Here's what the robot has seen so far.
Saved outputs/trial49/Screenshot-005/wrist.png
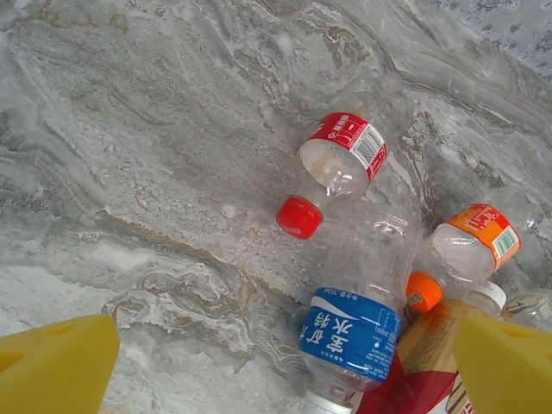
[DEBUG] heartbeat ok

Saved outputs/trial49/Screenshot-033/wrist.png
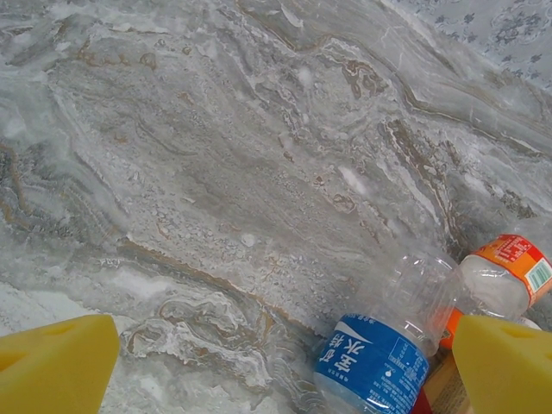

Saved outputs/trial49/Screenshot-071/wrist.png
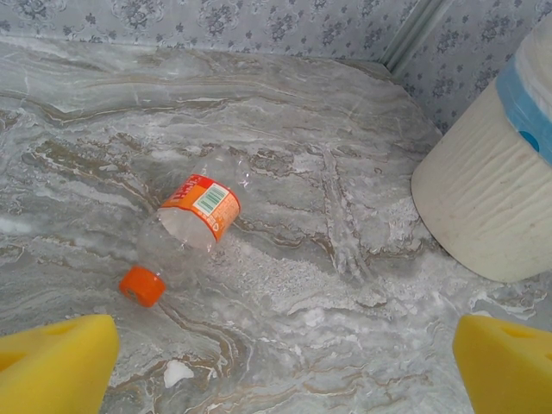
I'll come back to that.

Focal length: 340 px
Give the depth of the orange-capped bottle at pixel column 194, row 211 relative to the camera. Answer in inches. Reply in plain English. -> From the viewpoint of this photo, the orange-capped bottle at pixel column 194, row 211 is 10.8 in away.
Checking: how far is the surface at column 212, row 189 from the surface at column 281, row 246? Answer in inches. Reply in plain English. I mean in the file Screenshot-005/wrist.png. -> In the real scene, the surface at column 212, row 189 and the surface at column 281, row 246 are separated by 2.8 in, point to point.
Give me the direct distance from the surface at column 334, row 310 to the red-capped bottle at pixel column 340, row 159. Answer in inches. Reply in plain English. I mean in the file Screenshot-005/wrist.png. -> The real-world distance between the surface at column 334, row 310 and the red-capped bottle at pixel column 340, row 159 is approximately 4.0 in.
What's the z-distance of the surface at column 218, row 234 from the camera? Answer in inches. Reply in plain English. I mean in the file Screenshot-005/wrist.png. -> The surface at column 218, row 234 has a depth from the camera of 10.0 in.
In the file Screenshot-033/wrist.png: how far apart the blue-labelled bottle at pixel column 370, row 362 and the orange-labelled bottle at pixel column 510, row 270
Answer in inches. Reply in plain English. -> The distance from the blue-labelled bottle at pixel column 370, row 362 to the orange-labelled bottle at pixel column 510, row 270 is 6.1 in.
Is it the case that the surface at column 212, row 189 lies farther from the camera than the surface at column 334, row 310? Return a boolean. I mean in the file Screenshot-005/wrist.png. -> true
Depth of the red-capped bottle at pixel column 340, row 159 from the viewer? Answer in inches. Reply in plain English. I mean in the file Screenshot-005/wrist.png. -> The distance between the lens and the red-capped bottle at pixel column 340, row 159 is 9.3 in.
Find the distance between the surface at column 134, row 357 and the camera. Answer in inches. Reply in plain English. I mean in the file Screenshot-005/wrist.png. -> The depth at the surface at column 134, row 357 is 8.5 in.
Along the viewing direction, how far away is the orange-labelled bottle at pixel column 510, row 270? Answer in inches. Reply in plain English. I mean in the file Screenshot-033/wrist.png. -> The distance from the camera to the orange-labelled bottle at pixel column 510, row 270 is 10.7 in.
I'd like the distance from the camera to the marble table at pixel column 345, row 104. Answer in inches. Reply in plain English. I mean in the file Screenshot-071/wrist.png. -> The photo places the marble table at pixel column 345, row 104 at a depth of 22.5 in.
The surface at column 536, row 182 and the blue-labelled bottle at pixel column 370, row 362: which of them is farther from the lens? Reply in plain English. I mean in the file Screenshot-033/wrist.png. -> Comparing the blue-labelled bottle at pixel column 370, row 362 and the surface at column 536, row 182, the more distant object is the surface at column 536, row 182.
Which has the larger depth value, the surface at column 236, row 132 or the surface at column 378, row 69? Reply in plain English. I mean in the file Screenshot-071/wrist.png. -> When the surface at column 236, row 132 and the surface at column 378, row 69 are compared by camera distance, the farther is the surface at column 378, row 69.
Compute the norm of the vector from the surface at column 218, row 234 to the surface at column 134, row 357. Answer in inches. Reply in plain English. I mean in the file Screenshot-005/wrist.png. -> The direct distance between the surface at column 218, row 234 and the surface at column 134, row 357 works out to 3.9 in.
